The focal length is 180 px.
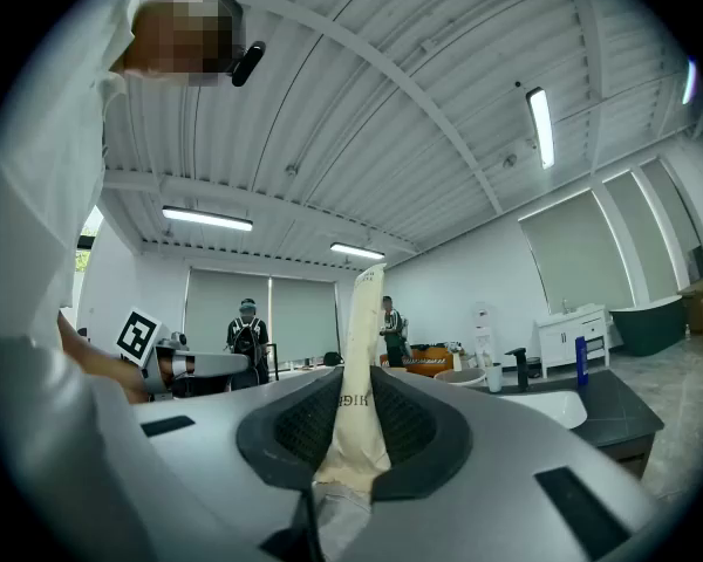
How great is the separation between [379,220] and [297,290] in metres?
2.665

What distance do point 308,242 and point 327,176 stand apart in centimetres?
172.7

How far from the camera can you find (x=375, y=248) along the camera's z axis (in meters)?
4.085

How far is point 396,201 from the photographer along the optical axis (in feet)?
8.415

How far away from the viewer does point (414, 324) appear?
4.097 metres

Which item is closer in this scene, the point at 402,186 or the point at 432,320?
the point at 402,186

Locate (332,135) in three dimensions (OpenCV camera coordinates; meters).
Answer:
(-0.202, -1.465, 1.471)

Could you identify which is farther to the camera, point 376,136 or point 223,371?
point 376,136

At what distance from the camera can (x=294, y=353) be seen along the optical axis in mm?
3927

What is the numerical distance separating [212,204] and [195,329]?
8.338 ft

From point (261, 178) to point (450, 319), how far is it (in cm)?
411.2

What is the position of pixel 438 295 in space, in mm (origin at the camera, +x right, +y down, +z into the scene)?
(1942, 329, 3677)

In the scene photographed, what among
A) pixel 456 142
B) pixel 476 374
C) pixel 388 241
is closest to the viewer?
pixel 456 142

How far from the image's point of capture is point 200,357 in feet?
0.623

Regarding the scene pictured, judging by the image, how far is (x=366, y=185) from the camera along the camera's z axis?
2198 millimetres

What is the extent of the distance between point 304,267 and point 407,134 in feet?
12.013

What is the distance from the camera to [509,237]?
2.551 meters

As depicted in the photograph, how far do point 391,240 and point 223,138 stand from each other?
3.167m

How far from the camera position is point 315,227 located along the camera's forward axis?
120.05 inches

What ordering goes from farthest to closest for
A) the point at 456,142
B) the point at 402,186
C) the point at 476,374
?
1. the point at 402,186
2. the point at 476,374
3. the point at 456,142

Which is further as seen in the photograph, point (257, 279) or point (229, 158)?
point (257, 279)

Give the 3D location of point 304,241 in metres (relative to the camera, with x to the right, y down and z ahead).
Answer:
(-0.960, -0.792, 3.460)

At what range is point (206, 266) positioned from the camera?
318.2cm
